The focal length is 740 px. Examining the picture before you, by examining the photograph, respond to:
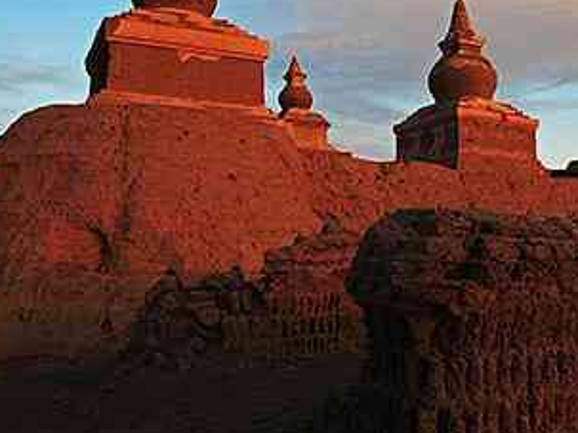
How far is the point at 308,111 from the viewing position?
2551 cm

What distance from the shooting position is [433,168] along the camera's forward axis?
16421 mm

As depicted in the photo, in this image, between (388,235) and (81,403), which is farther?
(81,403)

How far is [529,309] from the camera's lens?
3118mm

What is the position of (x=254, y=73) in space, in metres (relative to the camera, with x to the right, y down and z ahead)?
(-0.66, -2.96, 15.74)

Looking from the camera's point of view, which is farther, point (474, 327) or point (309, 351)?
point (309, 351)

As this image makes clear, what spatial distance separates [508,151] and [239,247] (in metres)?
10.3

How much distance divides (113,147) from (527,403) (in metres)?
10.6

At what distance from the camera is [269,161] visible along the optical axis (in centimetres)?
1382

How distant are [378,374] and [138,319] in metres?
7.10

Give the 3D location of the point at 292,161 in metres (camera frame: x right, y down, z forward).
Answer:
(0.11, -1.06, 14.45)

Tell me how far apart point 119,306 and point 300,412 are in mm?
5457

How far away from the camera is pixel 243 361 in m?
8.50

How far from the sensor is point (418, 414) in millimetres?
2951

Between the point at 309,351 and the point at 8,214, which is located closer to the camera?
the point at 309,351

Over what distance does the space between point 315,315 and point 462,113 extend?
12072 mm

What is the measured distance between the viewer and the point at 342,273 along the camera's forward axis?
30.0ft

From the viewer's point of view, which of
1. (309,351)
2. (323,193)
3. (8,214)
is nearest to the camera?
(309,351)

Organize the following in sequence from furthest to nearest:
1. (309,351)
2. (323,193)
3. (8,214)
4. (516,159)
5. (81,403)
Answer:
(516,159) → (323,193) → (8,214) → (309,351) → (81,403)

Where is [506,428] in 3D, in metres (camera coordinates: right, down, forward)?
(0.90, 0.88, 2.98)

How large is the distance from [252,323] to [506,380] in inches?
236

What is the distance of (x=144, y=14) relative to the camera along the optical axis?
15.2 m

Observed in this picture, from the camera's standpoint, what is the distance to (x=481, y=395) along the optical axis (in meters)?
2.97
